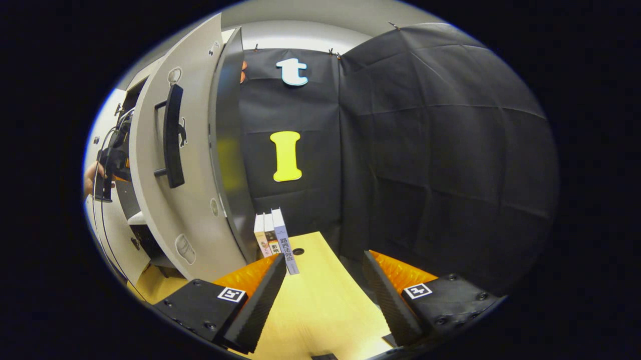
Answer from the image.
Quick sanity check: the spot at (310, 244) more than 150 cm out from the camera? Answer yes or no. No.
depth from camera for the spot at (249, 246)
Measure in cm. 45.0 cm.
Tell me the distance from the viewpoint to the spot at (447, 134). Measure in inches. 16.7 in.
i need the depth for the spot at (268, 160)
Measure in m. 0.796 m.
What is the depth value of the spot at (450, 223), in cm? 45.3 cm.
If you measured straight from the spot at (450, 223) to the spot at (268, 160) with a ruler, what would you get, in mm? 902 mm.
